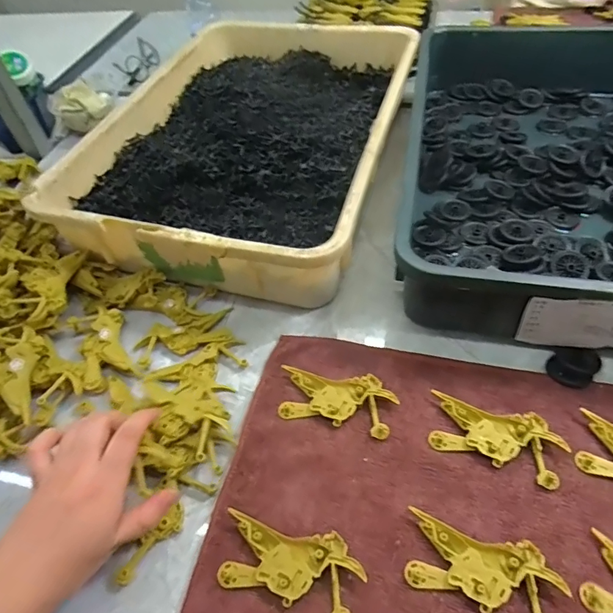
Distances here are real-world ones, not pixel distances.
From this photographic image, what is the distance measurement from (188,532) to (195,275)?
25.9cm

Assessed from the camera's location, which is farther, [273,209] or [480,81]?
[480,81]

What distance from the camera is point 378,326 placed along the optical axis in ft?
1.50

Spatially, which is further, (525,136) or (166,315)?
(525,136)

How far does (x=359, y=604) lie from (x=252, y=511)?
10.1cm

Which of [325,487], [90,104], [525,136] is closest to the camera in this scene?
[325,487]

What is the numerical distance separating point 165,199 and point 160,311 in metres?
0.16

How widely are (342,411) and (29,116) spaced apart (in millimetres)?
668

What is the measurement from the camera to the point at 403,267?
15.67 inches

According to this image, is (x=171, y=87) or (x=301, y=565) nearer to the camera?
(x=301, y=565)

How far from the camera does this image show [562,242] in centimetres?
47.3

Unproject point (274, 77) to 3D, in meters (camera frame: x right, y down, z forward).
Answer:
(-0.050, -0.356, 0.685)

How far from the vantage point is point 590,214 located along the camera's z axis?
52.4 centimetres

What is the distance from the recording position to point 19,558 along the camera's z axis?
27.5 centimetres

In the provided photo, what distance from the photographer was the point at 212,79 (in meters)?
0.68

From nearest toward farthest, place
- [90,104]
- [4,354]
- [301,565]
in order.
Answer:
[301,565] < [4,354] < [90,104]

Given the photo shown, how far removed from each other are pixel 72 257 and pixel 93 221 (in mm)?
81

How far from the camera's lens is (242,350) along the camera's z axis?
1.468ft

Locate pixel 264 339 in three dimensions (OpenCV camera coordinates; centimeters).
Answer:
(-4.4, 3.4, 45.4)

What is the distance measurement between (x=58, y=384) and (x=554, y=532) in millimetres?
436

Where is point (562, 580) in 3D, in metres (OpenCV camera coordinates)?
(0.171, 0.184, 0.294)

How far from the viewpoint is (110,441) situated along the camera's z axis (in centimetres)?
32.6

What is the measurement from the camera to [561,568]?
1.005ft
